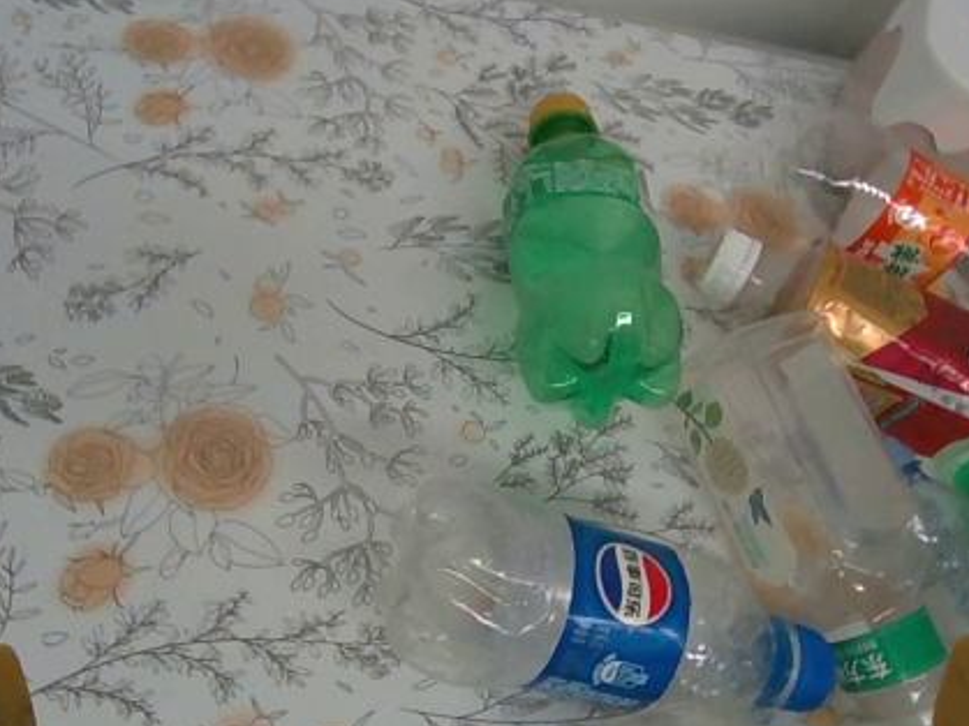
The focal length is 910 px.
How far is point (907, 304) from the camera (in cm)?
37.3
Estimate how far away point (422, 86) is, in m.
0.439
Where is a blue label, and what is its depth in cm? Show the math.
Location: (620, 648)
Edges: (599, 701), (638, 539)
Size in pixels = √((638 − 599)² + (701 − 539)²) = 167 px
Actual size ≈ 5.1 cm
Distance from the camera = focal length × actual size / size in pixels = 910 × 5.1 / 167 = 27.8 cm
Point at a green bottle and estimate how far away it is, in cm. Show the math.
Location: (600, 329)
Edges: (513, 266), (660, 252)
Size in pixels = √((660 − 513)² + (266 − 252)²) = 148 px
Actual size ≈ 5.7 cm
Distance from the camera = focal length × actual size / size in pixels = 910 × 5.7 / 148 = 35.0 cm
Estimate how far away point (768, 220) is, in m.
0.458
